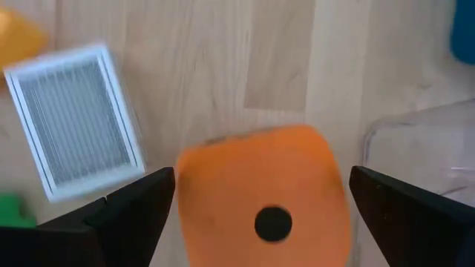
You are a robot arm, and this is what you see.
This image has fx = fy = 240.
Keeping the camera still, which direction would the white card deck have to move to be centred left-to-right in the image? Answer left or right. right
Is the white card deck found to the left or right of the orange die in this wrist-cam image? left
Is the white card deck too wide for gripper fingers that max out at 40 millimetres? True or false? true
When the orange die is moved to the white card deck, is the motion up or down in the image? up
